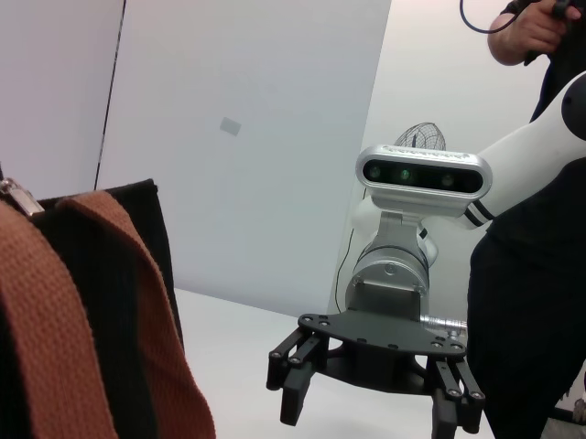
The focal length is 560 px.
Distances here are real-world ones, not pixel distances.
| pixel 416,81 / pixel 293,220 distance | 1562 millimeters |
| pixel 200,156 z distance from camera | 848 millimeters |
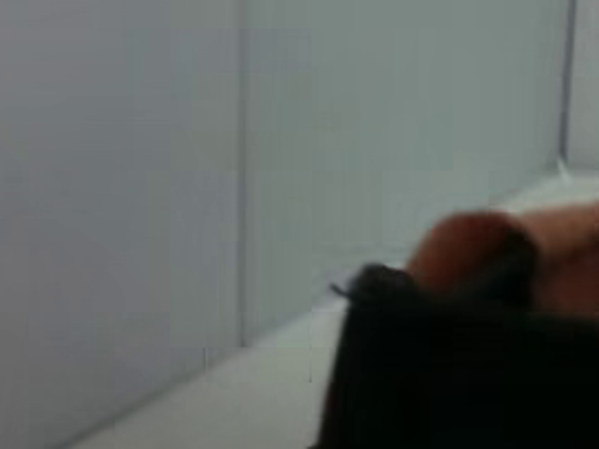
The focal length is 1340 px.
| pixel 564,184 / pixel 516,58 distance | 111 millimeters |
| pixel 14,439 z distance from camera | 586 millimeters |
